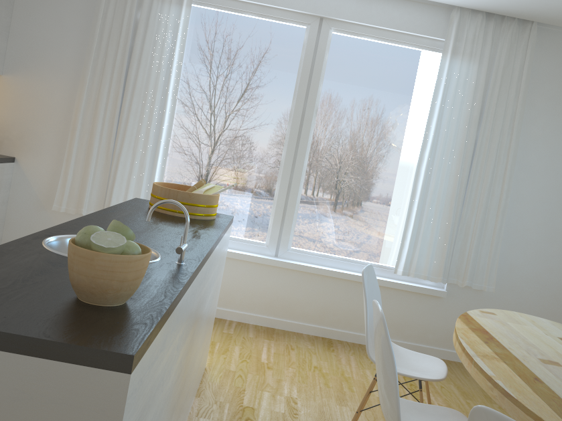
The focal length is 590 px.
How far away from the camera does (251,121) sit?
465cm

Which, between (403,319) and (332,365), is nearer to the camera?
(332,365)

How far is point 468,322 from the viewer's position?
2998mm

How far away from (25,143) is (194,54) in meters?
1.47

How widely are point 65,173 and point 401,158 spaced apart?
8.53ft

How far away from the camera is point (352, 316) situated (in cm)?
472

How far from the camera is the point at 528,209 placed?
182 inches

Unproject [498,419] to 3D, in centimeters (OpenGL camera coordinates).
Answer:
(51, -49, -141)

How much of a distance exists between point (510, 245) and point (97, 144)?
3298 millimetres

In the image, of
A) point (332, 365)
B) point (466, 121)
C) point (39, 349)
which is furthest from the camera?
point (466, 121)

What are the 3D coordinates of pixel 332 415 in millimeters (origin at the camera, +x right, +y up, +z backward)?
(288, -1142, -3356)

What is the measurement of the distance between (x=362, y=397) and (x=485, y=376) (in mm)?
1547

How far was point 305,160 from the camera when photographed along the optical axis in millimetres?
4667

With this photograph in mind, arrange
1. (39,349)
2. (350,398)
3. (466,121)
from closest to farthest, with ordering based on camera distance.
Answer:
(39,349) → (350,398) → (466,121)

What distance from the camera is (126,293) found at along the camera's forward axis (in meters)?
1.49

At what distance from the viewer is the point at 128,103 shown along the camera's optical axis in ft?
14.6

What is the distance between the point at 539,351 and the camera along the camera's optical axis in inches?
107

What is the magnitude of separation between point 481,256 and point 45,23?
3796mm

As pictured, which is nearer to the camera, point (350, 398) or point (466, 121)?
point (350, 398)

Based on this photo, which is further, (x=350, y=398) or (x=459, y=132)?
(x=459, y=132)

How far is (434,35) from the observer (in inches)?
176

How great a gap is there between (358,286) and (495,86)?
1.87 m

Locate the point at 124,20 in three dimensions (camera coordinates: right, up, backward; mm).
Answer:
(-1176, 1427, -4404)
